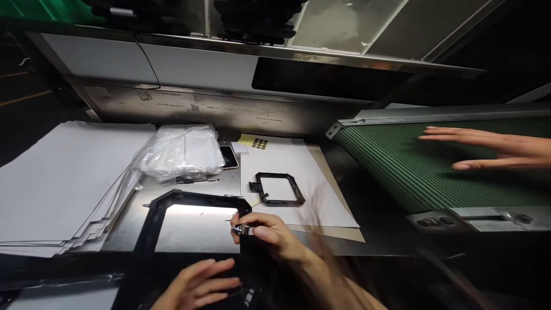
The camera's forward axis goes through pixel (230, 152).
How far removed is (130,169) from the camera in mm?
428

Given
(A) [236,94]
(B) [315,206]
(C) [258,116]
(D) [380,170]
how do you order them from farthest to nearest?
(C) [258,116] → (A) [236,94] → (B) [315,206] → (D) [380,170]

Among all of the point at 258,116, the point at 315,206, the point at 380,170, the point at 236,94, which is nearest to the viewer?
the point at 380,170

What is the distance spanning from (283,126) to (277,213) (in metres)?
0.47

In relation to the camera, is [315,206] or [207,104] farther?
[207,104]

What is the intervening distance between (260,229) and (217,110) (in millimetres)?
539

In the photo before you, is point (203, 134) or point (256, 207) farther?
point (203, 134)

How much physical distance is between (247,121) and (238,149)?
0.570 feet

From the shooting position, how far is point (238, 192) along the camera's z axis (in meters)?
0.43

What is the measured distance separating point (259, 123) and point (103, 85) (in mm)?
604

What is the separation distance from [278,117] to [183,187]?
52.5 centimetres

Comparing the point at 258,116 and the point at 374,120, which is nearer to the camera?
the point at 374,120

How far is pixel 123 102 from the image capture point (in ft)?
1.74

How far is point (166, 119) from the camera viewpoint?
2.048 feet

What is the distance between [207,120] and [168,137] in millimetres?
202

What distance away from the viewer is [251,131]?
663 mm

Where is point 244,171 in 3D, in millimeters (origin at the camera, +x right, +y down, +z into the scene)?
(50, 94, 497)

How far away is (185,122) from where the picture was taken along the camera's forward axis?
24.72 inches

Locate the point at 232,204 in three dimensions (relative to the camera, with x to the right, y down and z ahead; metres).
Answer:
(0.003, 0.100, 0.196)

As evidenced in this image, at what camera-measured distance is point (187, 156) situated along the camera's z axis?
17.36 inches

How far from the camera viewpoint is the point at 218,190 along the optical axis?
0.43 m

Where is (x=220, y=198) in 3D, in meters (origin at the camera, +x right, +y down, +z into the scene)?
(-0.013, 0.084, 0.185)

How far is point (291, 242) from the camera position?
0.17m
